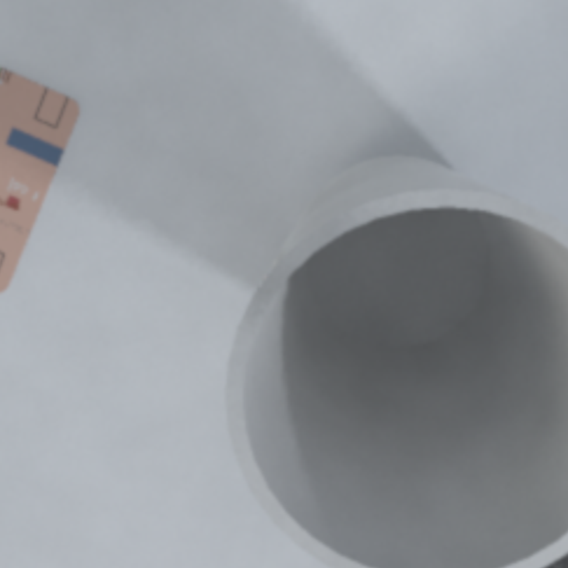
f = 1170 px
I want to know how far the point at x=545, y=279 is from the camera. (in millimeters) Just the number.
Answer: 242
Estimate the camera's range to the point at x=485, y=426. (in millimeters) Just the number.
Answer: 250
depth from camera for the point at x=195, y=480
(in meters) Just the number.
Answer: 0.311
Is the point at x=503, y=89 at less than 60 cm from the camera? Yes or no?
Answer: yes
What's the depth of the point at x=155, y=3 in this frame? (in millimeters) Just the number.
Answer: 277
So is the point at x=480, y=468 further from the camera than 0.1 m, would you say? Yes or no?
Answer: yes
